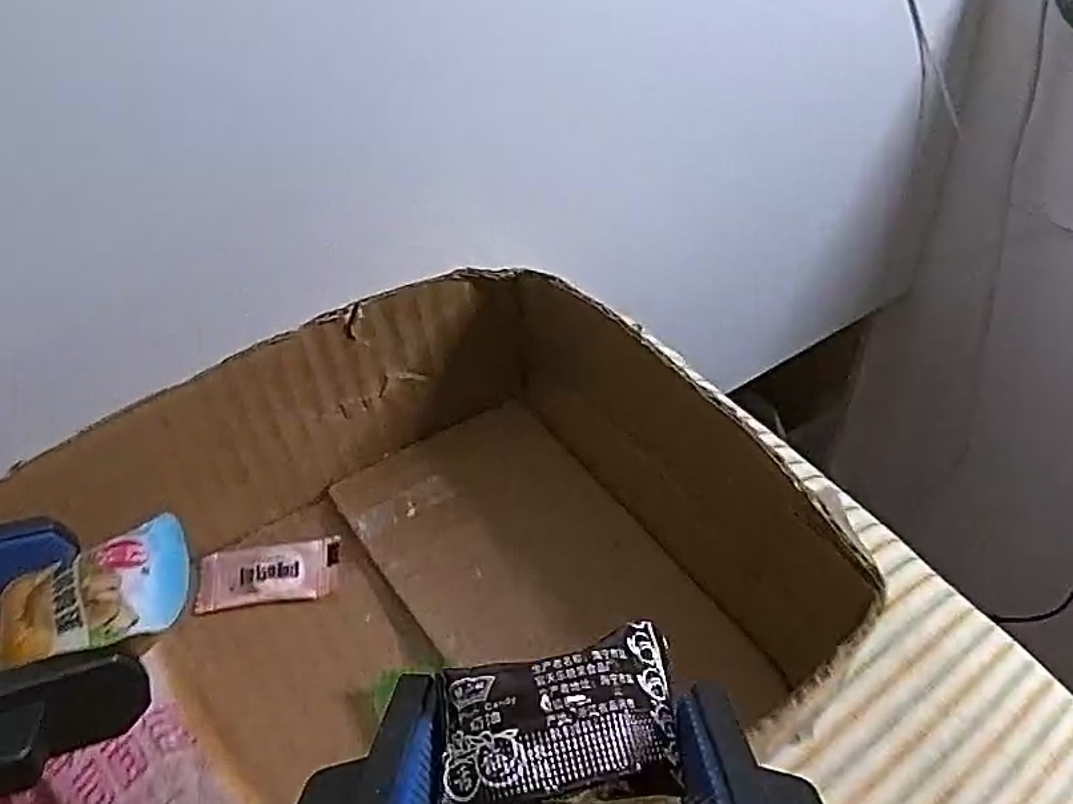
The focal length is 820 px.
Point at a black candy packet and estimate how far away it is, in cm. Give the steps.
Location: (554, 746)
Edges: (527, 662), (563, 801)
Apparent size = sqrt((563 - 527)^2 + (801 - 662)^2) = 144 px
True size: about 2.1 cm
Depth = focal length * true size / apparent size = 820 * 2.1 / 144 = 12.0 cm
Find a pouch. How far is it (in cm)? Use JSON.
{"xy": [96, 594], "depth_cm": 12.0}
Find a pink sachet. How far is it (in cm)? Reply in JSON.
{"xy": [265, 575], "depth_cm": 24.7}
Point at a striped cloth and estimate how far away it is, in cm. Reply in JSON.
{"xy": [1012, 788], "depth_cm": 20.2}
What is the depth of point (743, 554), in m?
0.226
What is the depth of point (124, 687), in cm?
11.9
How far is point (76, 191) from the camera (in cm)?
19.9
